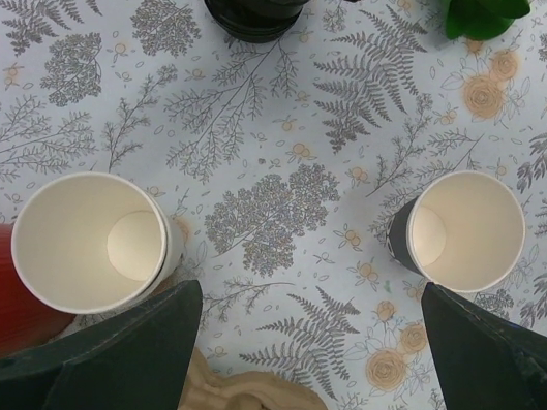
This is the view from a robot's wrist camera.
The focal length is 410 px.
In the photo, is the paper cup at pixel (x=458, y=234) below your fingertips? no
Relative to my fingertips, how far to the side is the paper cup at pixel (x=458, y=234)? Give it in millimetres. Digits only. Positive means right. 133
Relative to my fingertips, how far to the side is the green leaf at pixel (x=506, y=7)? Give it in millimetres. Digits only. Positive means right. 174
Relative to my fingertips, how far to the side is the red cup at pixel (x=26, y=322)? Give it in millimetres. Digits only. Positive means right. -200
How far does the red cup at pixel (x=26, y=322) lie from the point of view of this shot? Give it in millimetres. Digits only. 279
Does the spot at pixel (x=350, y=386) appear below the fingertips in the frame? yes
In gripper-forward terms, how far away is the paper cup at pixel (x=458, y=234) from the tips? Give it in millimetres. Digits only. 166
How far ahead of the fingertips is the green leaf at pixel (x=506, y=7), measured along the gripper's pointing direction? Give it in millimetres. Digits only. 320
